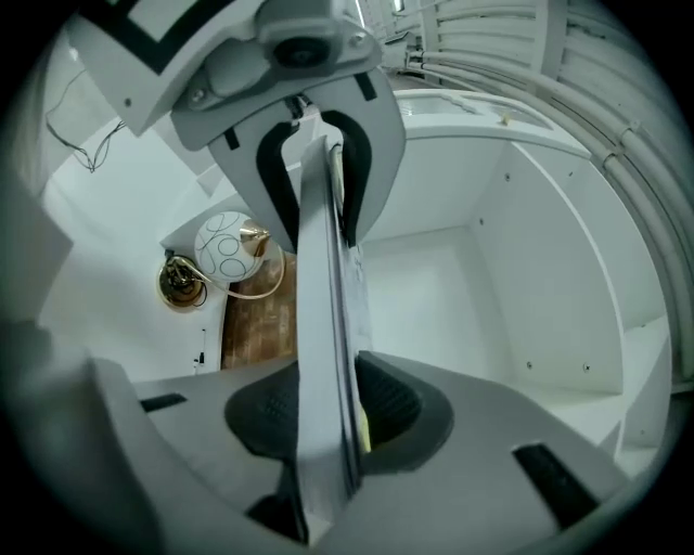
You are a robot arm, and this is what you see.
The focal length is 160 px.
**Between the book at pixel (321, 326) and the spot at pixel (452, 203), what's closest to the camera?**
The book at pixel (321, 326)

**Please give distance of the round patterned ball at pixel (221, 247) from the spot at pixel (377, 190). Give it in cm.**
About 25.5 centimetres

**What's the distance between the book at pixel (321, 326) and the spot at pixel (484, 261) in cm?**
About 41.3 centimetres

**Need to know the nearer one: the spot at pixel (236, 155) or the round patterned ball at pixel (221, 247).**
The spot at pixel (236, 155)

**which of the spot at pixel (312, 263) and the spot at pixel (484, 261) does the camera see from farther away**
The spot at pixel (484, 261)

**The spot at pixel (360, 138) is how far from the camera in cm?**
About 6.8 centimetres

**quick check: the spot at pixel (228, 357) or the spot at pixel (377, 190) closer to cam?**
The spot at pixel (377, 190)

